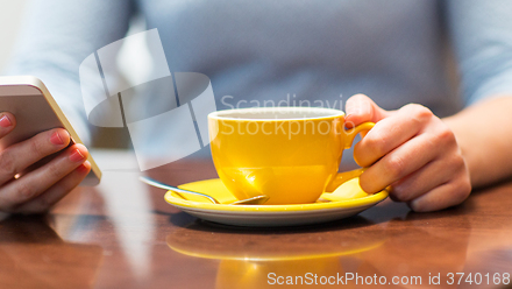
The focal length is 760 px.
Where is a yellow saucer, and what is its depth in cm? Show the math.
Pixel: (271, 213)
Opposite edges: (166, 202), (383, 199)
Size in the image = sqrt((383 - 166)^2 + (202 - 199)^2) = 217 px
True size: about 14.1 cm
Depth = focal length * true size / size in the image = 760 * 14.1 / 217 = 49.4 cm
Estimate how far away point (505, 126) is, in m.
0.65
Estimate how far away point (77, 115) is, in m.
0.76
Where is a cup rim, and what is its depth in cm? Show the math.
Pixel: (275, 108)
Opposite edges: (208, 114), (343, 113)
Size in the image = sqrt((343 - 208)^2 + (114 - 113)^2) = 135 px
True size: about 10.0 cm
Depth = focal length * true size / size in the image = 760 * 10.0 / 135 = 56.3 cm
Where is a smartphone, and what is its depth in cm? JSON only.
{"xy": [22, 107], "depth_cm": 53.8}
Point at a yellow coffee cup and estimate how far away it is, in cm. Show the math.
Pixel: (281, 152)
Opposite edges: (211, 150), (363, 169)
Size in the image = sqrt((363 - 211)^2 + (169 - 150)^2) = 153 px
True size: about 10.7 cm
Depth = focal length * true size / size in the image = 760 * 10.7 / 153 = 53.2 cm
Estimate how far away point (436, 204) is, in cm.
54.9
